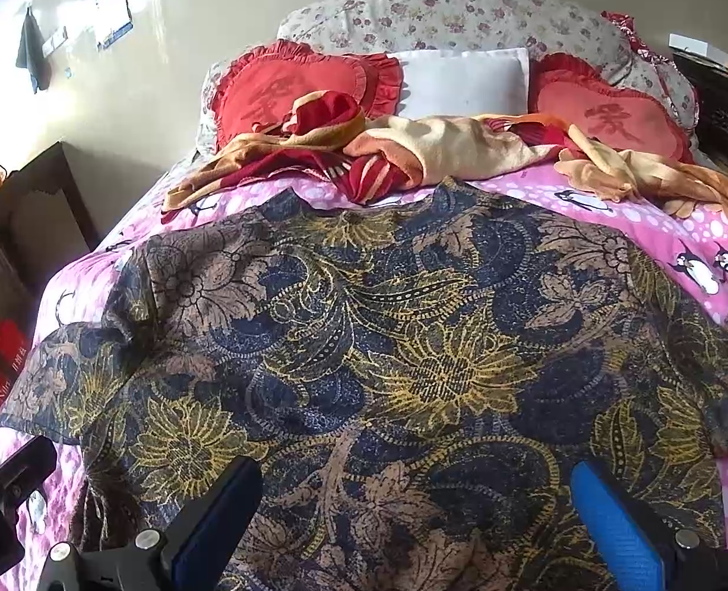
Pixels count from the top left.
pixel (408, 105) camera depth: 64.5 cm
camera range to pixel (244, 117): 70.1 cm
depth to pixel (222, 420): 21.1 cm
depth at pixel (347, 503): 17.0 cm
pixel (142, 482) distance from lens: 19.1 cm
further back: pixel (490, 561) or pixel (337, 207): pixel (337, 207)
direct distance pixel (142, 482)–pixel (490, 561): 22.2 cm
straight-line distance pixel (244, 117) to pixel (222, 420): 69.7 cm
